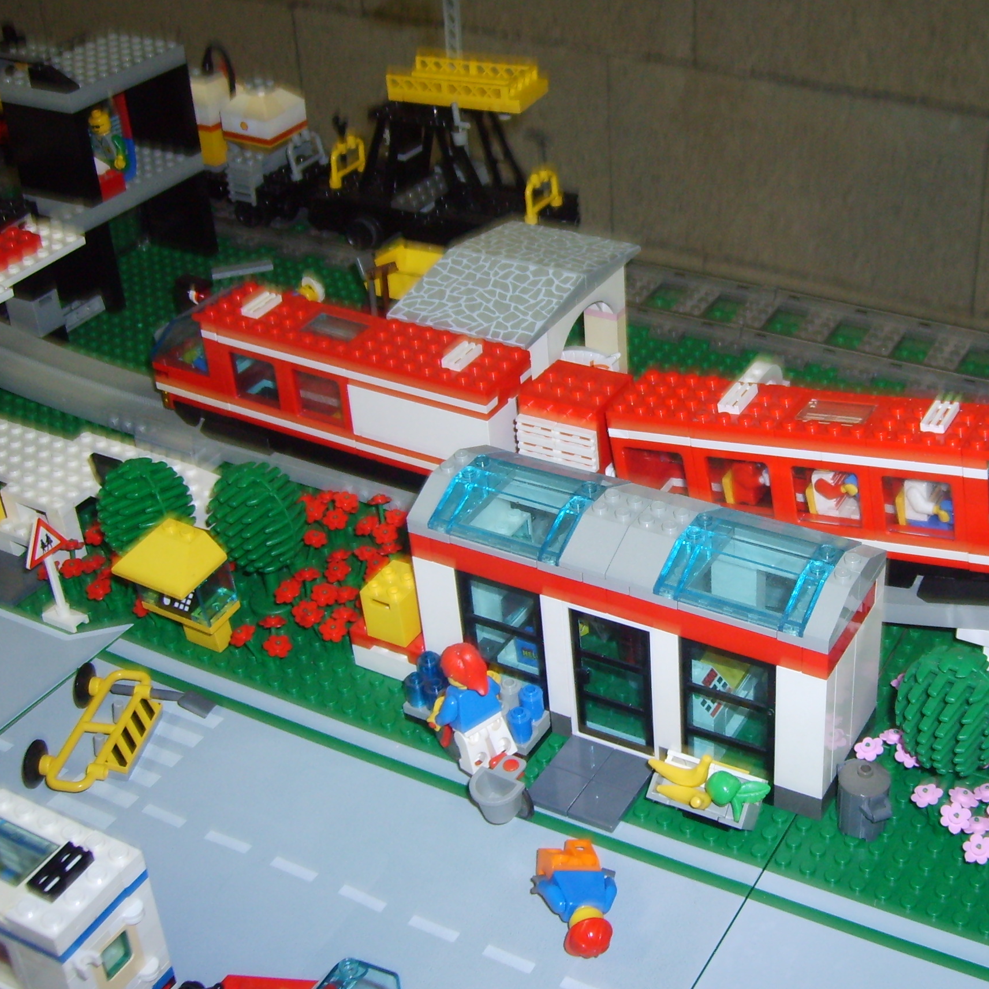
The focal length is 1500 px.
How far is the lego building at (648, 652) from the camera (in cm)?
49.2
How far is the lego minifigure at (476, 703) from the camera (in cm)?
48.6
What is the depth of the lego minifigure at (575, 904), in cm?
43.8
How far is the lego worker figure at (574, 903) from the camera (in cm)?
43.8
